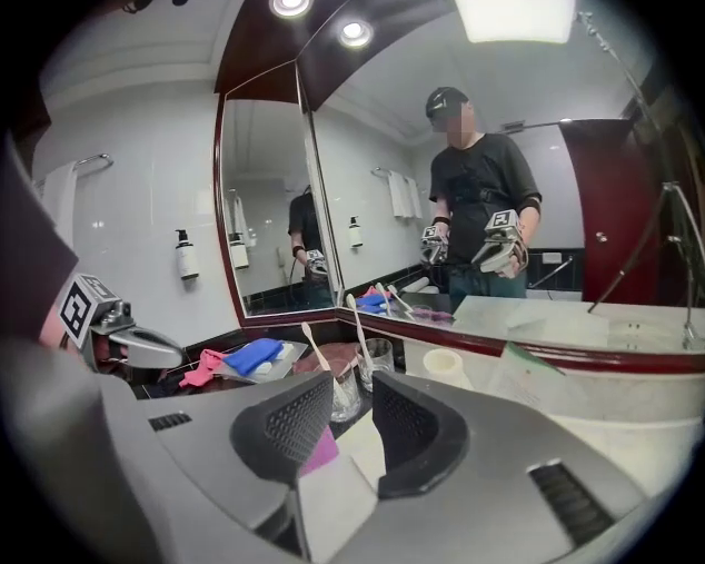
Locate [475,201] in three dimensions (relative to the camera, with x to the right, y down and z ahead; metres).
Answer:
(0.579, -0.384, 0.647)

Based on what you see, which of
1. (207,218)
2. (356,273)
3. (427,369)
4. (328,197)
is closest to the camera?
(427,369)

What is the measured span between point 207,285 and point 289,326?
338 millimetres

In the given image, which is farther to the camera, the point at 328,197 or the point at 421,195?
the point at 421,195

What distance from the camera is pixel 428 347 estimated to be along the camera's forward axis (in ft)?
0.945

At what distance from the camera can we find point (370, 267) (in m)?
1.053

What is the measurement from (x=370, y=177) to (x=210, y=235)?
3.367 feet

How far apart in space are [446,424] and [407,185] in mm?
1588

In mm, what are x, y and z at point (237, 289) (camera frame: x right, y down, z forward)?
(-420, 26, 545)

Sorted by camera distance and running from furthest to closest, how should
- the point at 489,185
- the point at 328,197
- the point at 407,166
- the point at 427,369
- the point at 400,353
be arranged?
the point at 407,166, the point at 328,197, the point at 489,185, the point at 400,353, the point at 427,369

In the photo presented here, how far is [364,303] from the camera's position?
2.376ft

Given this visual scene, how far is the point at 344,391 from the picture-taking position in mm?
254

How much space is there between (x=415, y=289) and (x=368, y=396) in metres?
1.184

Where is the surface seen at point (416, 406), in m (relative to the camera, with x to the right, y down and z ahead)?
(0.029, 0.056, 0.062)

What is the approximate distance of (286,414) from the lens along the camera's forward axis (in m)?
0.059

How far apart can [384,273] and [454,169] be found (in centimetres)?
74.9

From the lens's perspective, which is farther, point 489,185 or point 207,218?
point 489,185

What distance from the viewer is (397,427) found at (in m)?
0.071

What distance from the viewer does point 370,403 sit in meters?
0.285

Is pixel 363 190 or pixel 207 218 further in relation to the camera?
pixel 363 190

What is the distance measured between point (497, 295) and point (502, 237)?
1.432 feet

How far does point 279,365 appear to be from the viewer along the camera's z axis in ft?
1.309

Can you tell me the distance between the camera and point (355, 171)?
3.178ft
